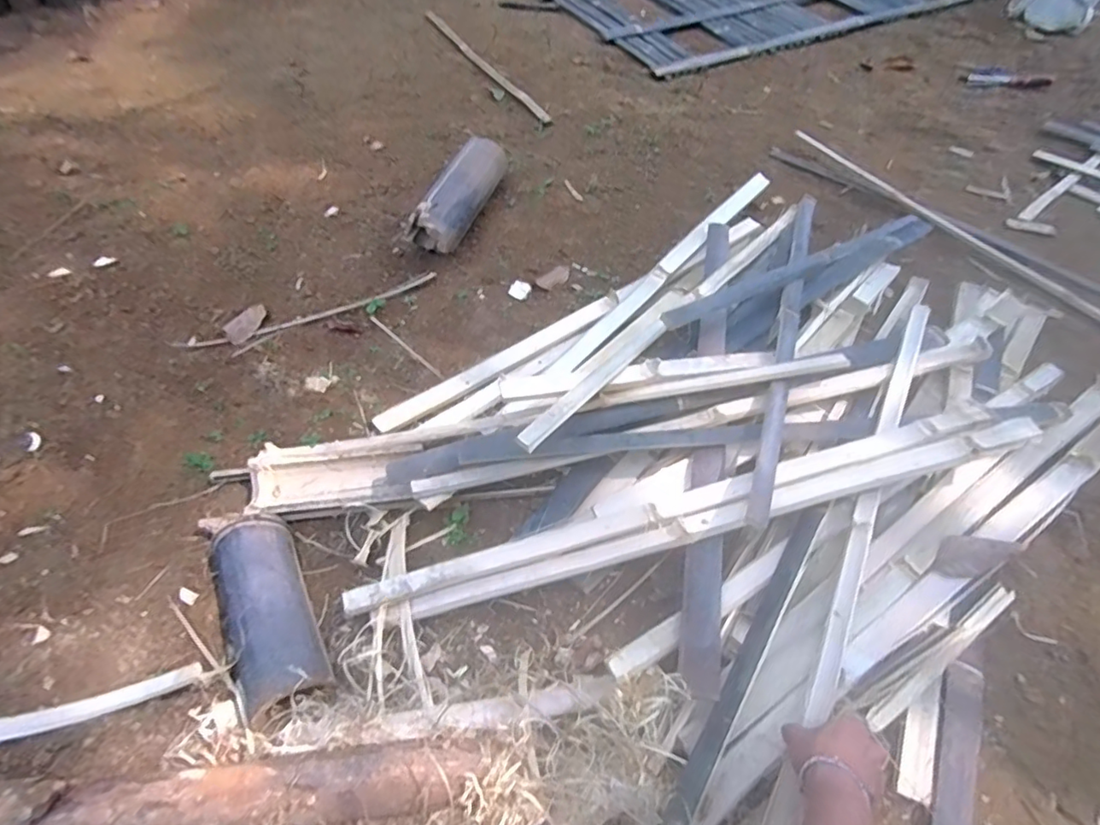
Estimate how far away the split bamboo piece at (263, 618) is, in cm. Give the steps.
Opposite edges: (234, 521), (287, 697)
Real size ≈ 22.5 cm
Size in pixels = √((287 − 234)² + (697 − 521)²) = 184 px
Focal length ≈ 560 px
Depth = focal length × real size ÷ size in pixels = 560 × 22.5 ÷ 184 = 68.5 cm
